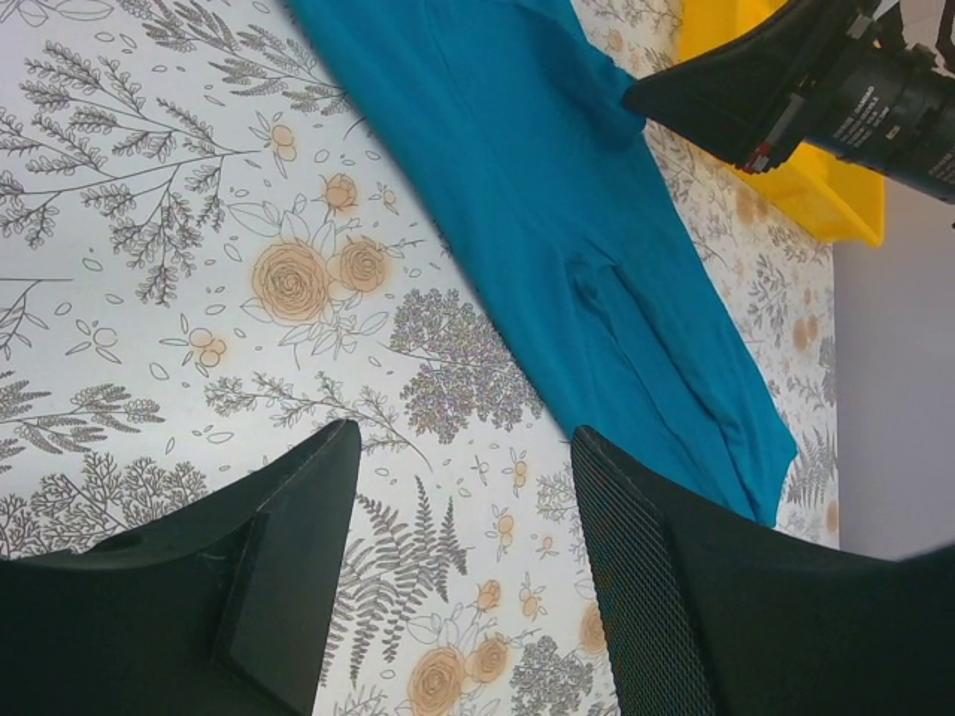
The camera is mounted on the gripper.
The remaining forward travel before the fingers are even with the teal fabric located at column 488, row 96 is 10.7 inches.
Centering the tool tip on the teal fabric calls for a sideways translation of 0.5 inches to the right.
